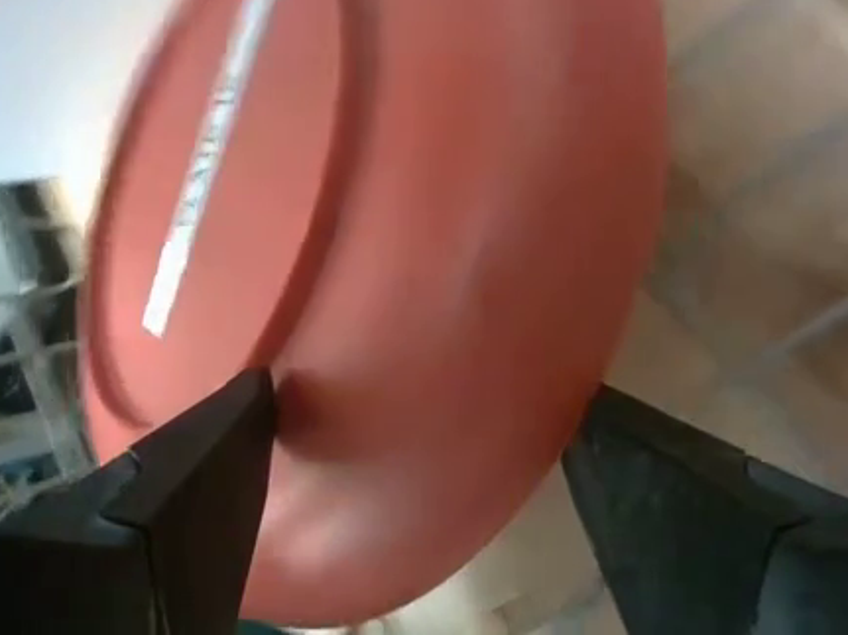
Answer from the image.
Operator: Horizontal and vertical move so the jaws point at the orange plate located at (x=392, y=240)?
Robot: Move 5 millimeters left and 29 millimeters up to align with the orange plate located at (x=392, y=240).
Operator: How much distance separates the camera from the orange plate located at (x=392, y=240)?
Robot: 96 millimeters.
